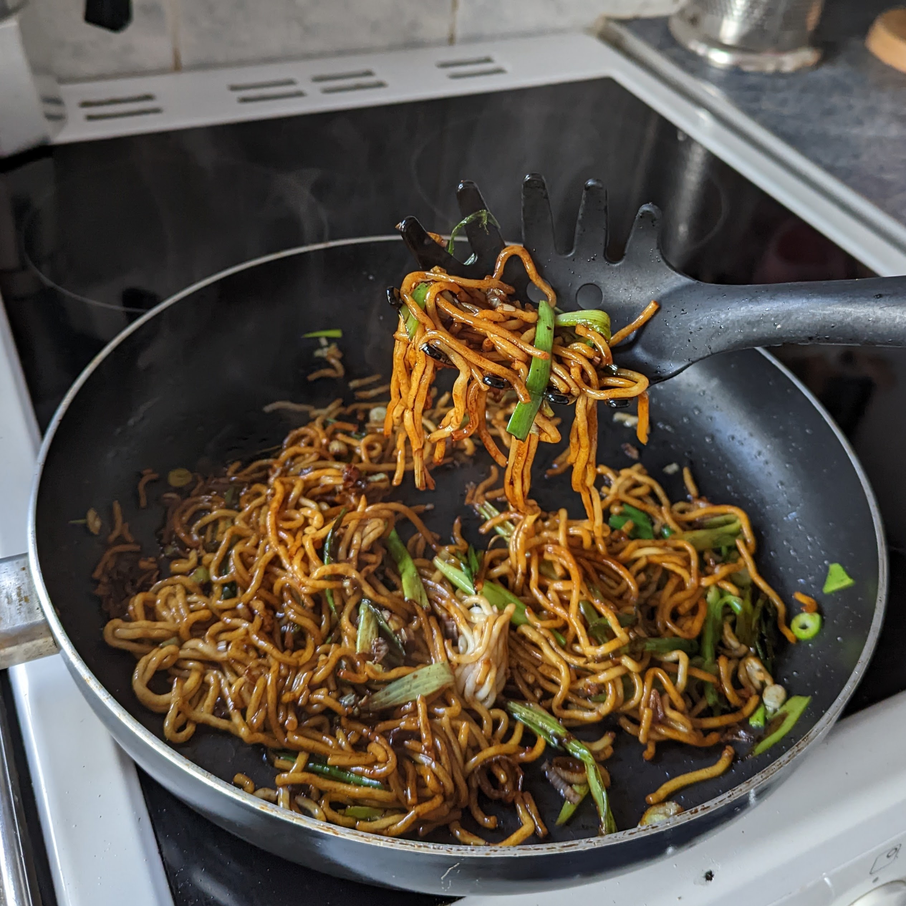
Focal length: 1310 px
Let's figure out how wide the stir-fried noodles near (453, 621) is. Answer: Approximately 0.232 metres.
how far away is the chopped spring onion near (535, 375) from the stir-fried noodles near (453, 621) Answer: Approximately 0.102 metres.
